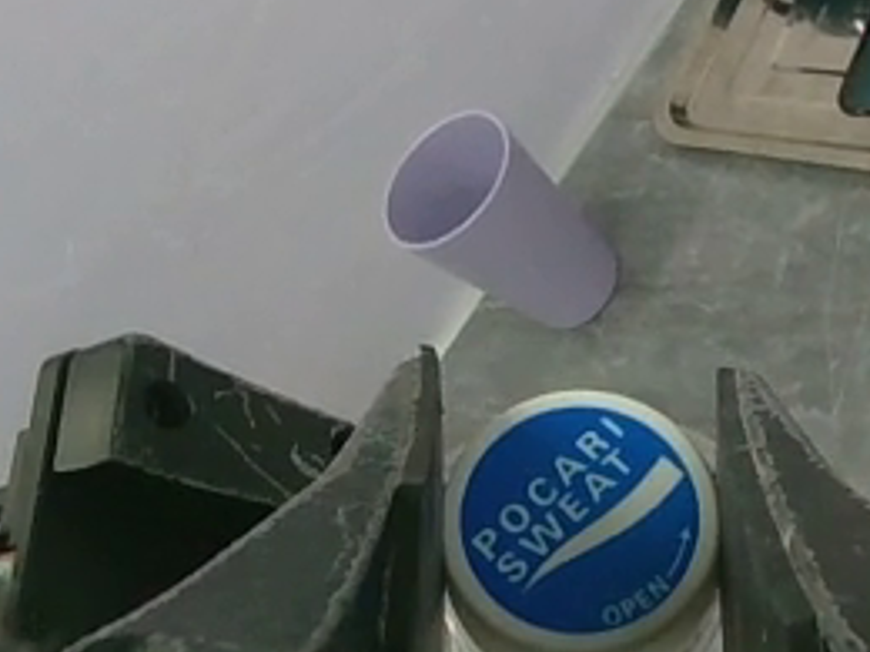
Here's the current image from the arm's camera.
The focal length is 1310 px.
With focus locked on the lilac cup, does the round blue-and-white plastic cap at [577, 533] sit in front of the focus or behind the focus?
in front of the focus

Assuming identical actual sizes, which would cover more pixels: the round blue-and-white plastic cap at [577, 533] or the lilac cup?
the round blue-and-white plastic cap

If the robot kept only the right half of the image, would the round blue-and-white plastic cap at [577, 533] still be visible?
yes

